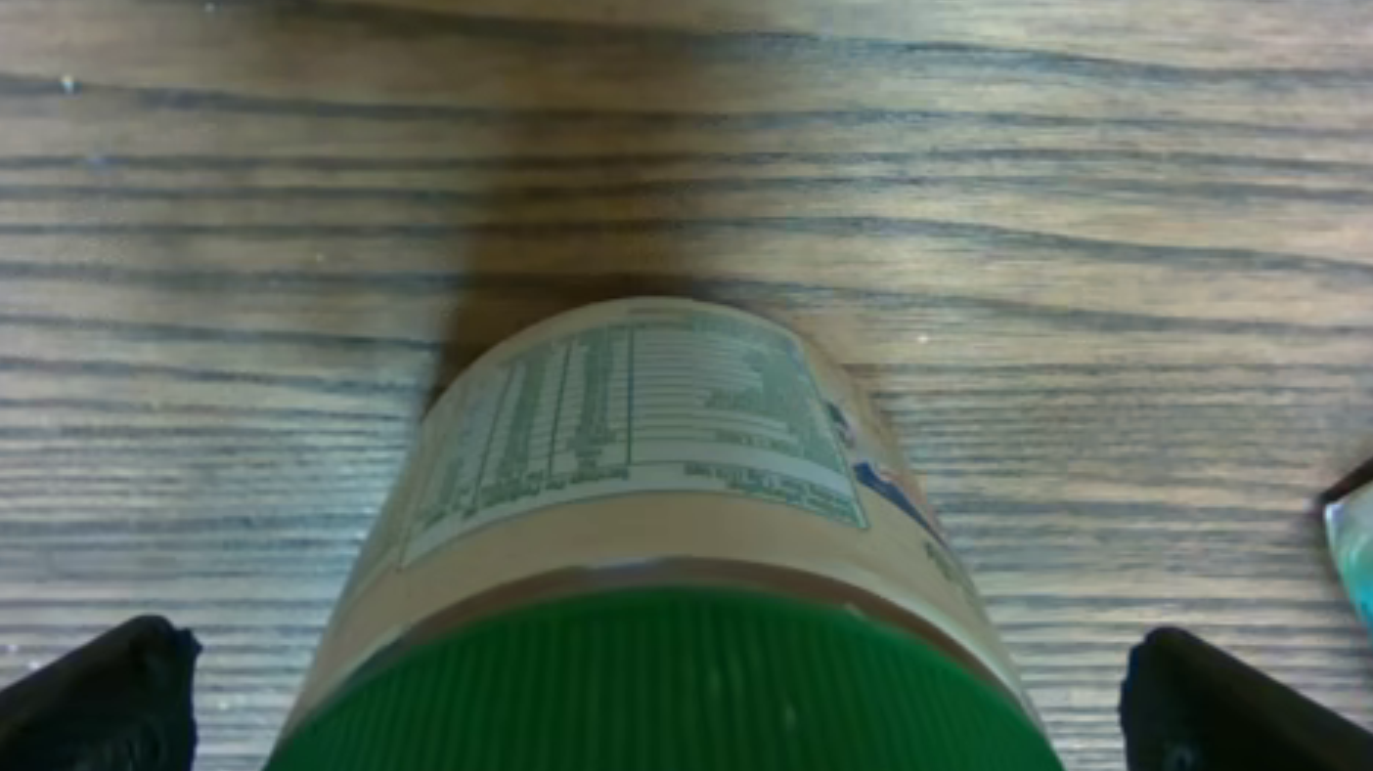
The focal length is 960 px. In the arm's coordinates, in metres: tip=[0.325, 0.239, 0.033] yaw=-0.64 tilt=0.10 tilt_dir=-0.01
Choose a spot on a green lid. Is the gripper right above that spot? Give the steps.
Green lid: pixel (643, 719)
Going straight down, the gripper lands at: (662, 475)
Error right in the image ≈ -0.005 m
Error up in the image ≈ 0.023 m (measured in the arm's xy plane; from this camera angle, the point appears below the landing spot)
Image right, in the arm's axes = (cos(yaw), sin(yaw)) = (cos(-0.64), sin(-0.64)) = (0.802, -0.597)
Image up, in the arm's axes = (-sin(yaw), cos(yaw)) = (0.597, 0.802)
Move = error right * image right + error up * image up = -0.005 * (0.802, -0.597) + 0.023 * (0.597, 0.802) = (0.010, 0.021) m
Goal = tip + move = (0.325, 0.239) + (0.010, 0.021) = (0.335, 0.260) m
Distance to move = sqrt(0.010^2 + 0.021^2) = 0.023 m
Lined up (within 0.02 m)? 0.023 >= 0.02, so no
